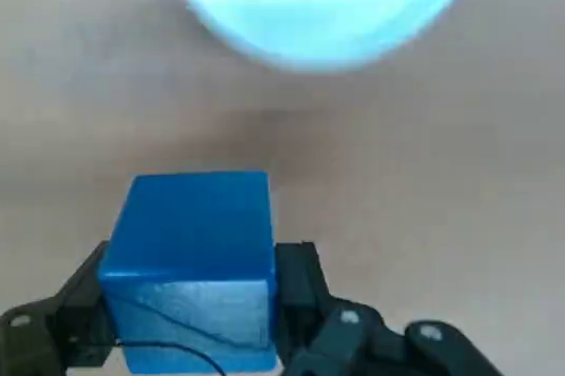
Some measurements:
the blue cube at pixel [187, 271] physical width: 4.7 cm
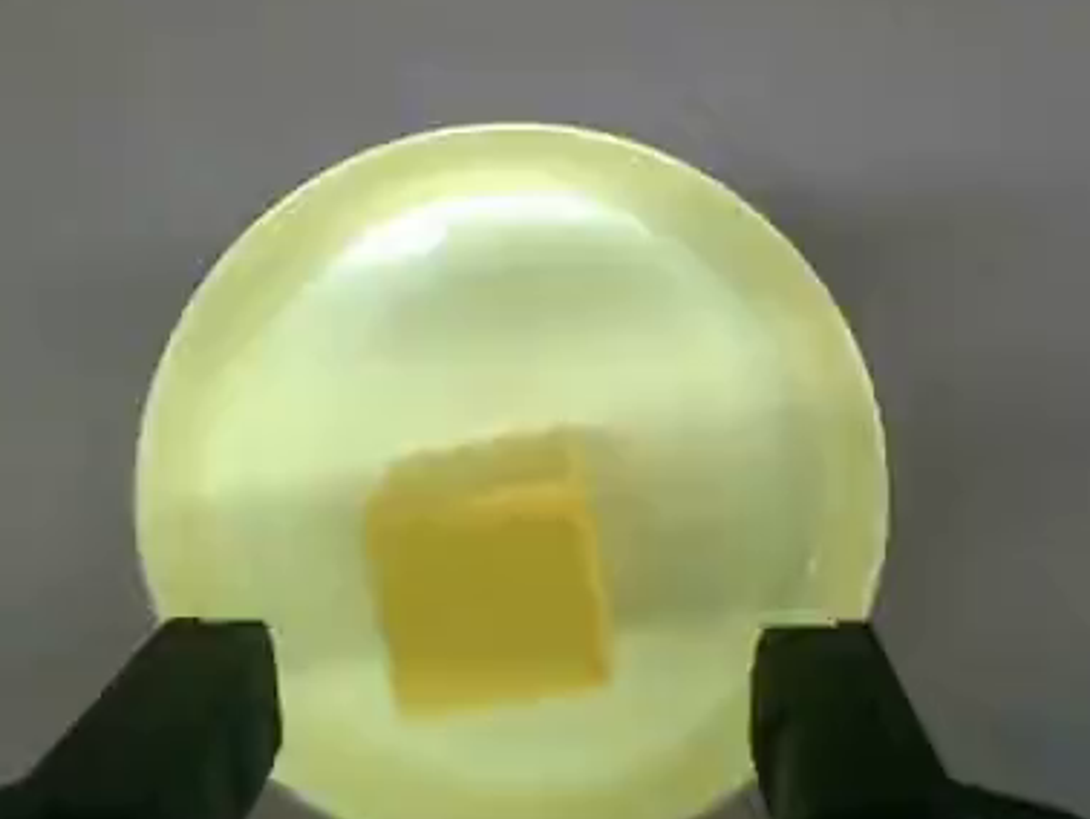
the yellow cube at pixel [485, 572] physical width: 4.8 cm
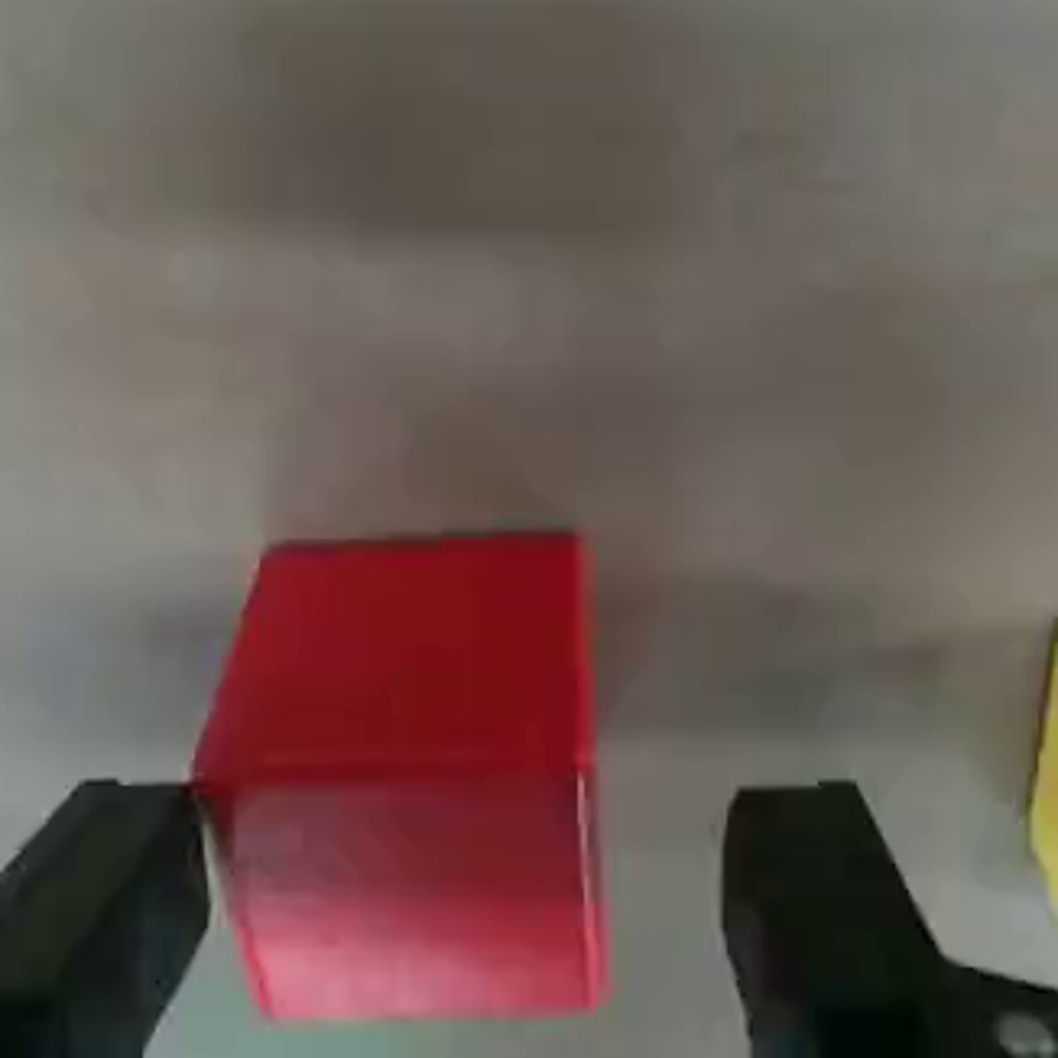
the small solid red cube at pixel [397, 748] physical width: 4.6 cm
